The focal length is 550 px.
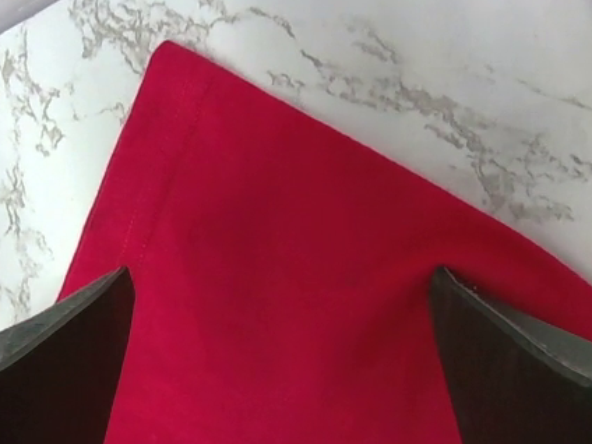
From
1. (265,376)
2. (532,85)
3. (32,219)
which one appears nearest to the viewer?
(532,85)

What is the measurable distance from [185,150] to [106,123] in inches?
1.32

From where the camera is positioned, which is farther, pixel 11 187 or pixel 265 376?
pixel 11 187

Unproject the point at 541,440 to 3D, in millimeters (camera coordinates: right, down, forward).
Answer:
(39, 35, 88)

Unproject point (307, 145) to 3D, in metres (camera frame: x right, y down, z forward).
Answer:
(0.003, -0.023, 0.162)

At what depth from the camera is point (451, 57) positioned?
0.503ft

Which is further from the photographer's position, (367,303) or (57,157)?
(57,157)

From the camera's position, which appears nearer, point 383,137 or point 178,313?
point 383,137

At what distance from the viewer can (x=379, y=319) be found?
161 mm

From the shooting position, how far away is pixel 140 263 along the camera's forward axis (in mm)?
182

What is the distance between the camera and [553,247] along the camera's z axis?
14.8 centimetres

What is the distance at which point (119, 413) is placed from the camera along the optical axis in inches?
7.36

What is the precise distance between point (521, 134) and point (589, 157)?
1.8cm

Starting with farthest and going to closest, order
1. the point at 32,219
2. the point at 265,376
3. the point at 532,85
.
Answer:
the point at 32,219 > the point at 265,376 > the point at 532,85

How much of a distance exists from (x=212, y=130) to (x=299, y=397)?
3.43 inches

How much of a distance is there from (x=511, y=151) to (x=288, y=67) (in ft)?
0.229

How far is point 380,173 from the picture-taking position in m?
0.157

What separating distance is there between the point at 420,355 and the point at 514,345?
0.211 ft

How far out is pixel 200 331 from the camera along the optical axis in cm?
17.9

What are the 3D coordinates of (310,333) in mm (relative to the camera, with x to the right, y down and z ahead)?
(4, 34, 167)

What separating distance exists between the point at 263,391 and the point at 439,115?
0.100 m

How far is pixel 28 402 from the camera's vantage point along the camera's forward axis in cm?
9.0

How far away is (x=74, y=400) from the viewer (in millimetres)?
109
